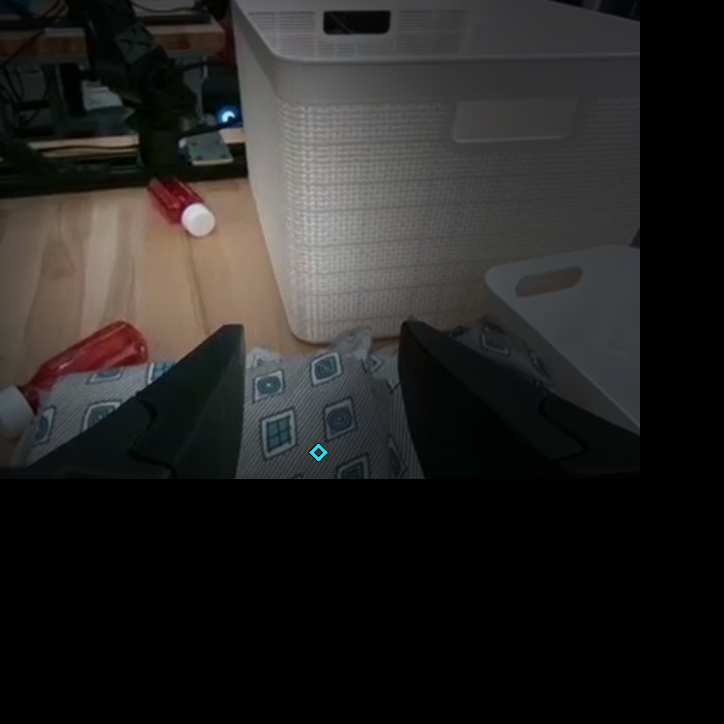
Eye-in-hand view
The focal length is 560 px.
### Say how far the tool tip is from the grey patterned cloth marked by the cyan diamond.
16.8 cm

